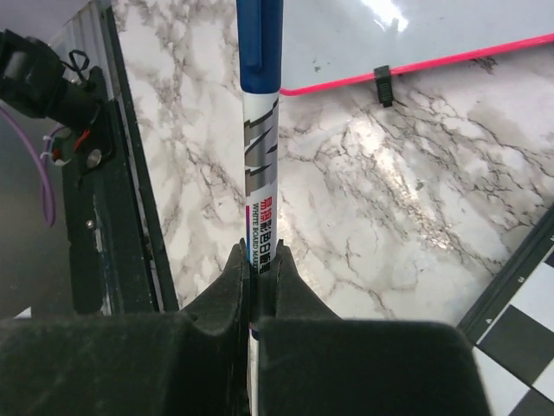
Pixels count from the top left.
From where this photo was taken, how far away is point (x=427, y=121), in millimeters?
307 millimeters
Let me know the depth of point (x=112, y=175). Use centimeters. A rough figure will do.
48 centimeters
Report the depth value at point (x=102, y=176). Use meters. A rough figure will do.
0.49 meters
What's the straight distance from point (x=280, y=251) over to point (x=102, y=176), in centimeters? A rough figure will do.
45 centimeters
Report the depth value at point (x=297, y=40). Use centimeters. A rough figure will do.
32 centimeters
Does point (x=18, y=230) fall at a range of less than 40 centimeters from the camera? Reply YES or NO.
NO
